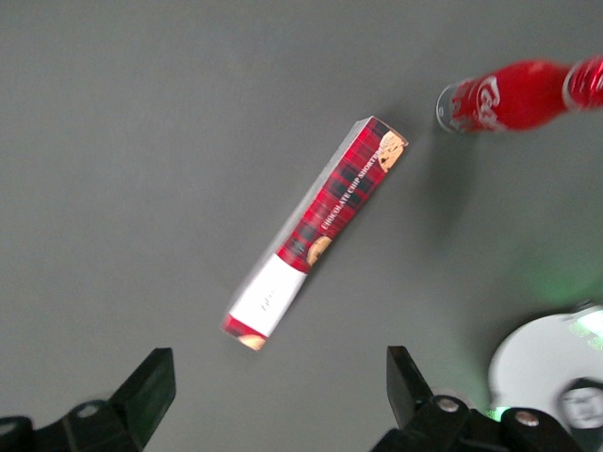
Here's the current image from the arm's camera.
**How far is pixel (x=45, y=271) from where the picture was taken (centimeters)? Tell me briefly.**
Pixel (x=45, y=271) sits about 40.3 centimetres away.

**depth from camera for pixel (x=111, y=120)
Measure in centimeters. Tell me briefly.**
It's roughly 36.7 centimetres from the lens.

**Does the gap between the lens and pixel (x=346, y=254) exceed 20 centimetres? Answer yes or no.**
yes

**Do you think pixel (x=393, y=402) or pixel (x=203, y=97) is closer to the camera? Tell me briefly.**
That would be pixel (x=393, y=402).

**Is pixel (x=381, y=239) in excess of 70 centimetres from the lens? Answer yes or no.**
no

